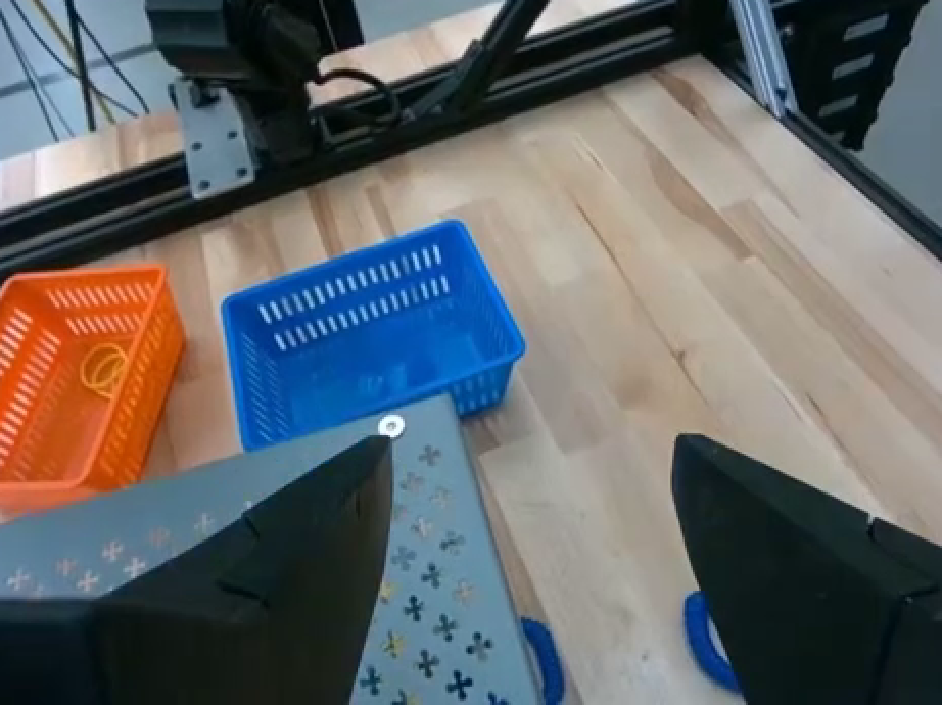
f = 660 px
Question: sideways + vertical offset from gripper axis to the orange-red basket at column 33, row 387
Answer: 11.9 in left; 4.6 in down

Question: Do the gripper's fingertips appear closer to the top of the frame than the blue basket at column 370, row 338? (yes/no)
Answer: no

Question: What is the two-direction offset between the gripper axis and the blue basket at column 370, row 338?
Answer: 3.2 in left; 3.4 in down

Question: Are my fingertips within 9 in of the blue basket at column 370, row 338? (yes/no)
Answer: no

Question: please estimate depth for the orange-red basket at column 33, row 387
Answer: 16.9 in

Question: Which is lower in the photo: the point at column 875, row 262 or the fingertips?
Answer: the fingertips

